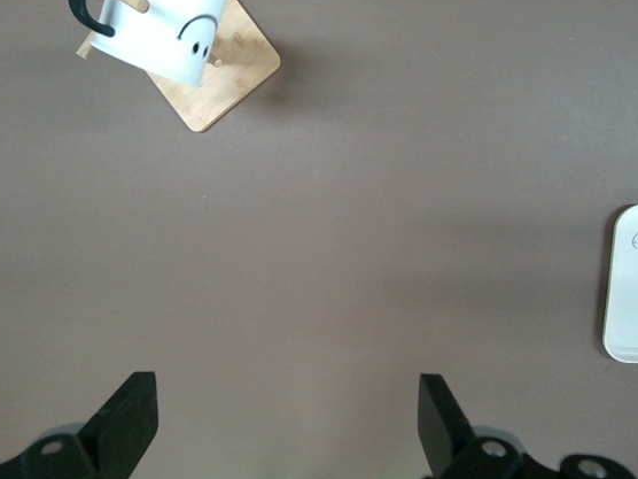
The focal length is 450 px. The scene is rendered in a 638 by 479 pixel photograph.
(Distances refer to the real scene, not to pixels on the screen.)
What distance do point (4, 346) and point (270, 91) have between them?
1.946 ft

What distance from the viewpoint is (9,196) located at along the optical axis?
673 mm

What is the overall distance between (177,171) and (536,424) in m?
0.641

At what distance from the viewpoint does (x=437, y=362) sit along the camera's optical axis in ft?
2.140

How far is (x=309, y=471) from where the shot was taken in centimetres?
70.1

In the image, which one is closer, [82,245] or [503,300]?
[503,300]

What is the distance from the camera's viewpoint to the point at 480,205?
61.0 centimetres

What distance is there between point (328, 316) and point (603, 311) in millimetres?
382

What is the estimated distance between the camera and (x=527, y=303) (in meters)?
0.626

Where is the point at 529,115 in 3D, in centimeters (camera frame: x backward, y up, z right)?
(-58.4, 16.4, 27.9)

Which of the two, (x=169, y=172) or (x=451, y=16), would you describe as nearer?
(x=451, y=16)

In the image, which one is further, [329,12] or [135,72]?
[135,72]

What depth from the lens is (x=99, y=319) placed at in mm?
692

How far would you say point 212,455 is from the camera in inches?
28.06

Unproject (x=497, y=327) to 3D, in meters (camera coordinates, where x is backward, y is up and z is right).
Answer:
(-0.635, -0.126, 0.254)

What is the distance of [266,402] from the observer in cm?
68.8

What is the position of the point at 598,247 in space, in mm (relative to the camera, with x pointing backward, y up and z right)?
(-604, -11, 380)

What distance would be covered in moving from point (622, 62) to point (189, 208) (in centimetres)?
61.2

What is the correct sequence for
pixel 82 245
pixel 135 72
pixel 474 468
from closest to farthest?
pixel 474 468 < pixel 135 72 < pixel 82 245

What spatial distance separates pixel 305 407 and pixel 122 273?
34.7 cm

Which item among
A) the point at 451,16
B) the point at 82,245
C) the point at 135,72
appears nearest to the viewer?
the point at 451,16

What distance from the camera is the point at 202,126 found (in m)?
0.619
